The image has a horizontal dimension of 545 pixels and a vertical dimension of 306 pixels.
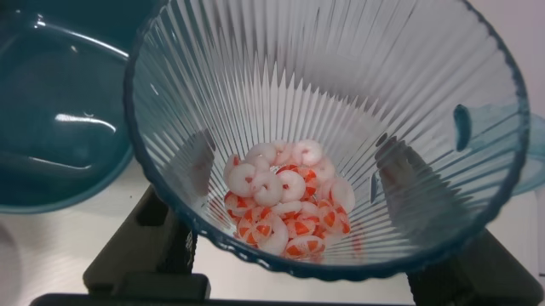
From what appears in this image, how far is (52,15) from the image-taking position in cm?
26.3

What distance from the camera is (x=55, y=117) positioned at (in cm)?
26.0

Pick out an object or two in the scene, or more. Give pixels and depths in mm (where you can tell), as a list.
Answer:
- solid [285,208]
- cup [331,101]
- teal basin [59,110]: 262 mm

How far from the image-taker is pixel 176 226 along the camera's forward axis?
0.079 meters

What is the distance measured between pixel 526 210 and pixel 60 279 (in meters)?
0.605

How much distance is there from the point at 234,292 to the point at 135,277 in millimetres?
231

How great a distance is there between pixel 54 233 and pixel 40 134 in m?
0.092

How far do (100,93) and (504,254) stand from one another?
0.321 metres

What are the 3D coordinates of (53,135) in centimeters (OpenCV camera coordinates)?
(-20.3, -1.9, 25.6)

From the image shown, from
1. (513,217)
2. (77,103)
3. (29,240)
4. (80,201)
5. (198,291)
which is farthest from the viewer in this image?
(513,217)

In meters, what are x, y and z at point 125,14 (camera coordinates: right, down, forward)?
(-0.134, -0.132, 0.253)

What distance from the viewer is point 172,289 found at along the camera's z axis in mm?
62

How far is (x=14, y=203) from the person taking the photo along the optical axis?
17.3 cm

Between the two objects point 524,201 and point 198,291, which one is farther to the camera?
point 524,201

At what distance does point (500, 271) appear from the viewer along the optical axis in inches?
2.68

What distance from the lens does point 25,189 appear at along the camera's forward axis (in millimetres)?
208

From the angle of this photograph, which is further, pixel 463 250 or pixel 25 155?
pixel 25 155

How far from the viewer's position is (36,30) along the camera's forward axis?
265mm
